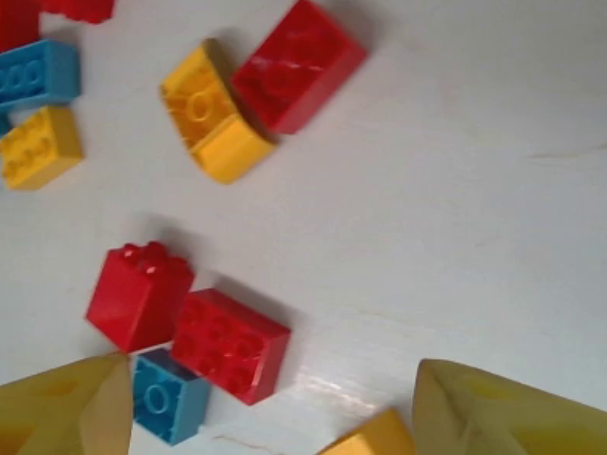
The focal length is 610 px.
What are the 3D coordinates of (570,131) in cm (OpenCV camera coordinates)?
(9.2, -3.3, 21.3)

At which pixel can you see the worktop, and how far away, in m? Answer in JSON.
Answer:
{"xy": [576, 110], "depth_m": 0.211}

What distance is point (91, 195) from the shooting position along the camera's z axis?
0.332m

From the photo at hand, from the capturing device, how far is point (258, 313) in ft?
0.912

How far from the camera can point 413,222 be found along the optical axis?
24.2 cm

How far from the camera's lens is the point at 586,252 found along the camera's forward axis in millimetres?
213

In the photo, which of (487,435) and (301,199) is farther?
(301,199)

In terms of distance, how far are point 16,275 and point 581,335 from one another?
31.2 centimetres

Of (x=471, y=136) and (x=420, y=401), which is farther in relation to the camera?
(x=471, y=136)

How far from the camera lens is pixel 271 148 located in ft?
0.868

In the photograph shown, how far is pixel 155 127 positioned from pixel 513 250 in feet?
0.600

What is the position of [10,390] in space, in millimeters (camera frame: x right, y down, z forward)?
(-38, 21, 79)

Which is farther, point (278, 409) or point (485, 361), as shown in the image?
point (278, 409)

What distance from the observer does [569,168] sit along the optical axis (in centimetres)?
21.3

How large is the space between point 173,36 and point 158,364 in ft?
0.529

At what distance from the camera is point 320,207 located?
0.262 metres

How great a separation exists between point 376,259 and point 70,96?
0.196 metres

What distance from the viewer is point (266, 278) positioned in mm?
277
